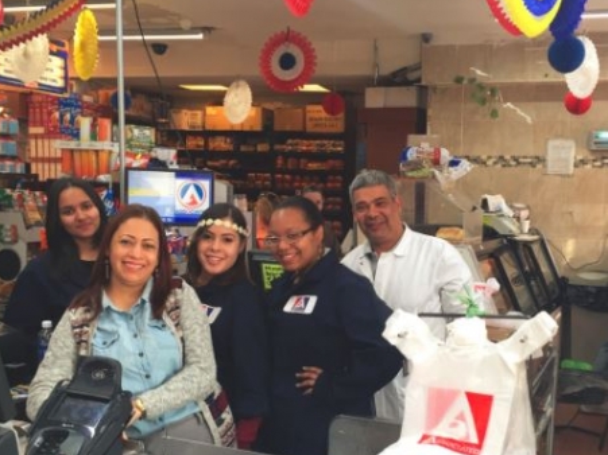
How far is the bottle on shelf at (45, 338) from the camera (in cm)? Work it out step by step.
Opposite edges: (49, 320), (38, 361)
Actual size ≈ 16.0 cm
Size in pixels = √((49 − 38)² + (361 − 320)²) = 42 px
Focal length ≈ 810 px
Depth = focal length × actual size / size in pixels = 810 × 16.0 / 42 = 308.6 cm
